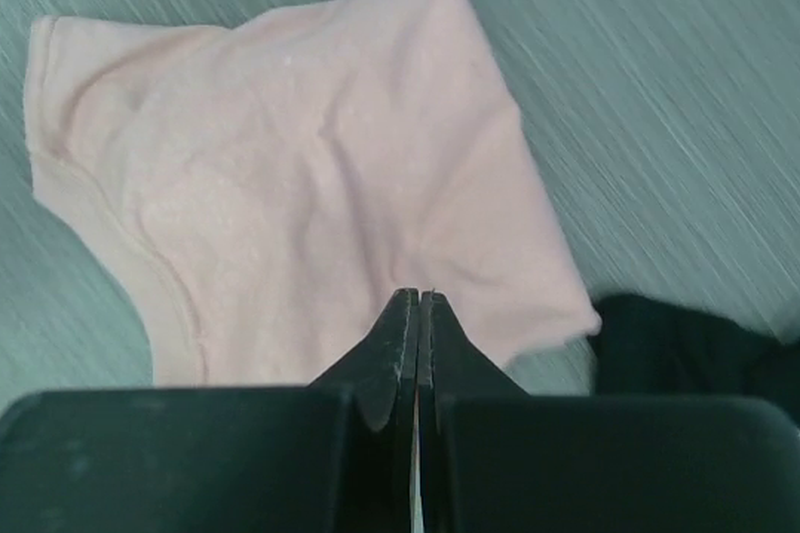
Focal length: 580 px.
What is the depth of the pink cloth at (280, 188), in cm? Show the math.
Physical size ≈ 25.8 cm
Edge pixels: (59, 217), (530, 157)
Size in the image = sqrt((530 - 59)^2 + (217 - 157)^2) = 475 px
Depth = focal length * physical size / size in the image = 580 * 25.8 / 475 = 31.5 cm
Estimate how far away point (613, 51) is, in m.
0.371
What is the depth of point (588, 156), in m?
0.362
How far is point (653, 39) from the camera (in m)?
0.377
